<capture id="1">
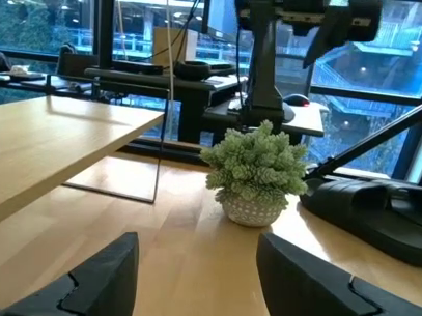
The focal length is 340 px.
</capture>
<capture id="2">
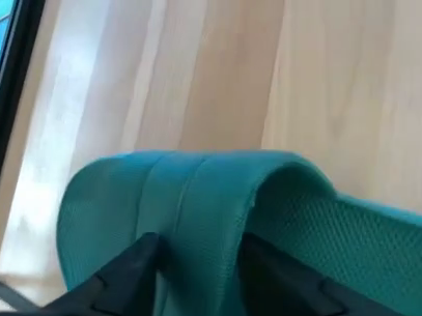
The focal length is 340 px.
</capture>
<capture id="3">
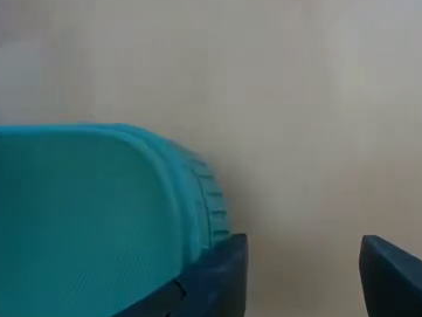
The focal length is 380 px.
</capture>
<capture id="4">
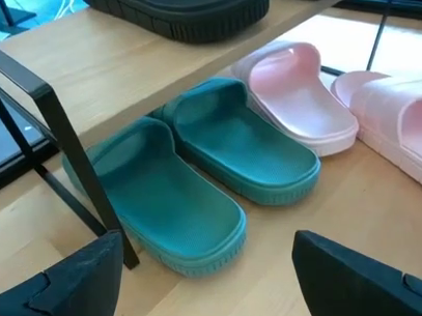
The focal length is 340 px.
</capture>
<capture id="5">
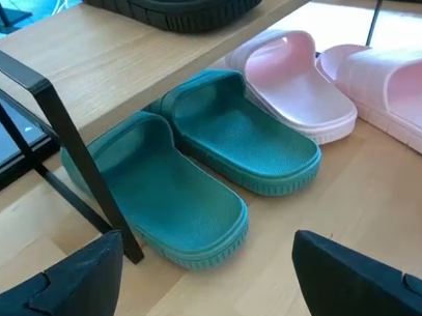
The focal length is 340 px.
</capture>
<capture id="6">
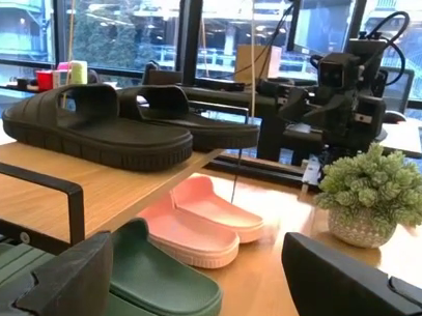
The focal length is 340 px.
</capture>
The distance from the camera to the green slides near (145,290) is 13.6 in.
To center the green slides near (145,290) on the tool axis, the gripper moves 1.4 in to the left and 6.3 in down.
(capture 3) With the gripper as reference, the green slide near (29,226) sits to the left.
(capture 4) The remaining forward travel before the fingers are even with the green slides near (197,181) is 8.2 in.
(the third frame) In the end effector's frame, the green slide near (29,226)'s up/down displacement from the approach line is 0.2 in up.
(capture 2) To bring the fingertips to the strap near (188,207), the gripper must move 0.2 in to the left, 0.6 in up and 0.1 in back.
